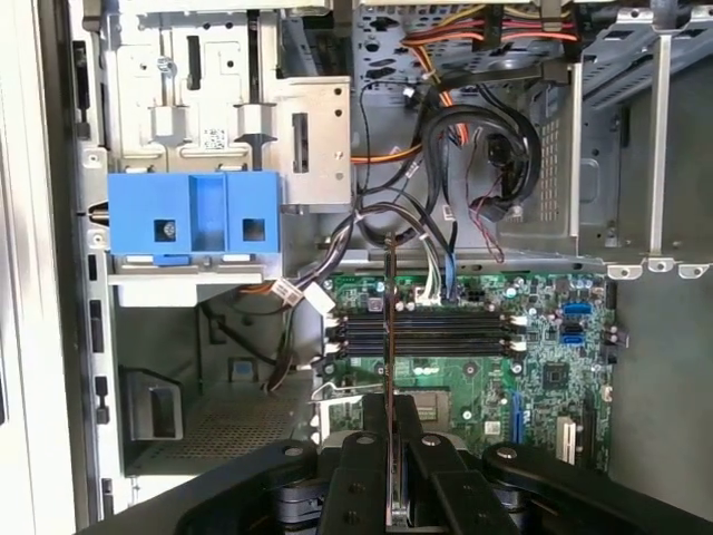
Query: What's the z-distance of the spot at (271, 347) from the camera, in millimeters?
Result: roughly 379 millimeters
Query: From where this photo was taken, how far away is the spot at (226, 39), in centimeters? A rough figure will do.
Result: roughly 21 centimeters
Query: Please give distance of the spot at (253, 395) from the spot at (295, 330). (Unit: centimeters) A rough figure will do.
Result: roughly 6 centimeters
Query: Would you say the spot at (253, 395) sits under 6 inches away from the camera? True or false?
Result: false
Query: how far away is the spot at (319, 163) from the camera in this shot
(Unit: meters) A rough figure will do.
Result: roughly 0.21 meters
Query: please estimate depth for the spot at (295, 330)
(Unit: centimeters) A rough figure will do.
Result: roughly 38 centimeters
